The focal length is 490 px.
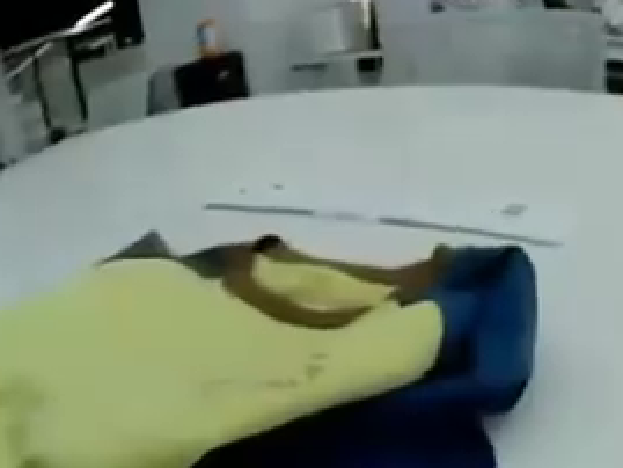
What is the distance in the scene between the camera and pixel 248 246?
299 millimetres

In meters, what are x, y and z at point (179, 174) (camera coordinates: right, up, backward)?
(-0.151, 0.071, -0.548)

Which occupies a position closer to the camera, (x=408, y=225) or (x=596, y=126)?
(x=408, y=225)

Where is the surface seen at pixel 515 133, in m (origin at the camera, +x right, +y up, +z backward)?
(0.199, 0.109, -0.461)

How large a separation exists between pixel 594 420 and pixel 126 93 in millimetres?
1782

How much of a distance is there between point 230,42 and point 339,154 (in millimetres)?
2569

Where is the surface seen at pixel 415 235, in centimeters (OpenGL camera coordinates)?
(6.1, 0.0, -28.4)

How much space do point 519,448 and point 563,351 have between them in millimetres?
53

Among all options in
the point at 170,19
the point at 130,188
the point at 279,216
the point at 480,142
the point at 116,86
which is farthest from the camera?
the point at 170,19

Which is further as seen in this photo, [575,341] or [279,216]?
[279,216]

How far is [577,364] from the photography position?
16.1cm

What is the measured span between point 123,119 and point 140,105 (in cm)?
8.0

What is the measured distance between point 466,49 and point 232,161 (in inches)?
23.43

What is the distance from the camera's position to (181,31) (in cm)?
293.3

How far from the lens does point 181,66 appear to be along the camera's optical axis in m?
2.668

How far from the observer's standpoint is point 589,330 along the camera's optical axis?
0.177m

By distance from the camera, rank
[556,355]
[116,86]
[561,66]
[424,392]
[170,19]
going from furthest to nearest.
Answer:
[170,19], [116,86], [561,66], [556,355], [424,392]

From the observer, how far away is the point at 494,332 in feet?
0.467

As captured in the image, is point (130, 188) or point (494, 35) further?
point (494, 35)

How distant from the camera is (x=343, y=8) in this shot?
8.060 ft

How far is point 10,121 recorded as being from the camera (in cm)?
471.1

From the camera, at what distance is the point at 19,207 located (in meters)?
0.698

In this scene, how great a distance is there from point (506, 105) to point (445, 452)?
58.5 cm
